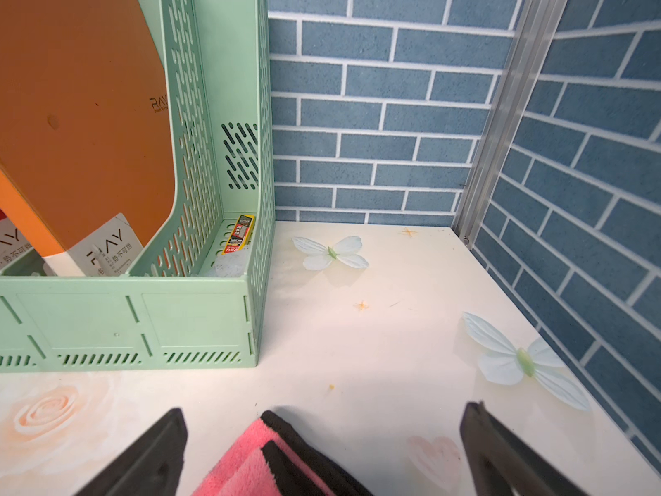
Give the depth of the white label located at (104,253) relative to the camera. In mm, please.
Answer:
217mm
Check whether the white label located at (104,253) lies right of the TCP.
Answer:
Nope
